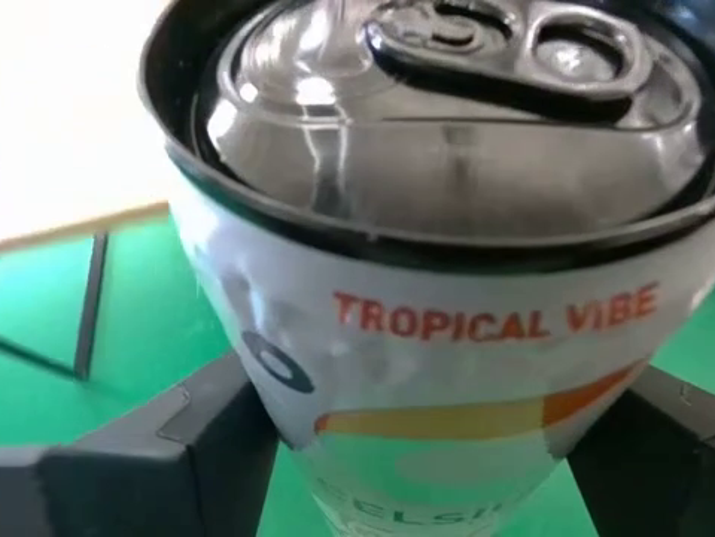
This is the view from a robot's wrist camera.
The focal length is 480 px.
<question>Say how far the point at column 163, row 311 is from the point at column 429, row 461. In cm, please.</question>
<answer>Approx. 31.5 centimeters.</answer>
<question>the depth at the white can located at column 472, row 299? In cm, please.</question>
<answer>Approx. 4.5 centimeters.</answer>
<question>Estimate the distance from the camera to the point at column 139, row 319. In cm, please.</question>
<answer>Approx. 34.6 centimeters.</answer>
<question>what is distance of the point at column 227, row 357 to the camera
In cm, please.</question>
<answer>Approx. 8.7 centimeters.</answer>
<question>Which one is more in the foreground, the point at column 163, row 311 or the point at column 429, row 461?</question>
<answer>The point at column 429, row 461.</answer>
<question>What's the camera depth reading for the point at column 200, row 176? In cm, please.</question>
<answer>Approx. 4.7 centimeters.</answer>
